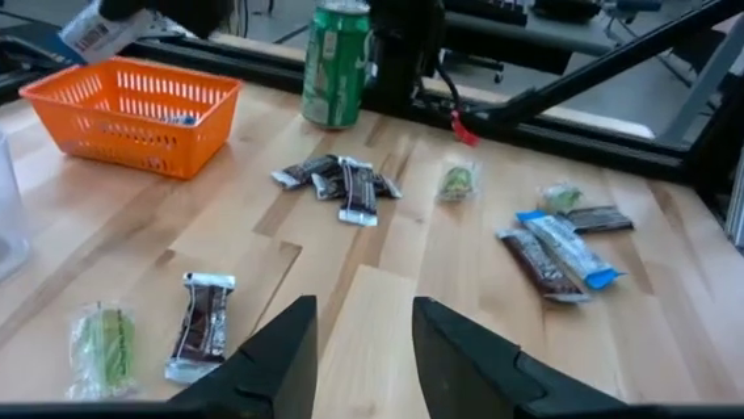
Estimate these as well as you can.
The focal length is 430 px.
Before approaching the orange basket at (129, 120), the arm must first move 6.5 inches to the left and 1.2 inches up.
The dark bar at (204, 322) sits 6.1 inches from the gripper's fingertips.
The orange basket at (129, 120) lies at roughly 12.9 inches from the camera.
